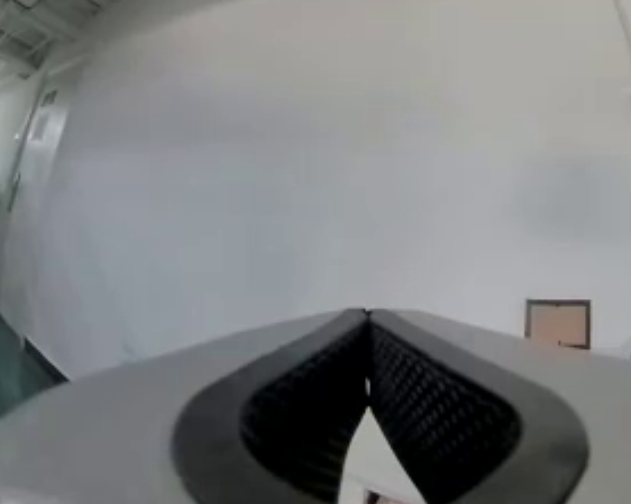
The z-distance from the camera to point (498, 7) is 805 mm.
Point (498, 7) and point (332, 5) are 660 mm apart.
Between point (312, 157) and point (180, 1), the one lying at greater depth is point (180, 1).
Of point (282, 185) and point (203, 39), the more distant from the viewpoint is point (203, 39).
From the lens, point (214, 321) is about 1264 mm away.
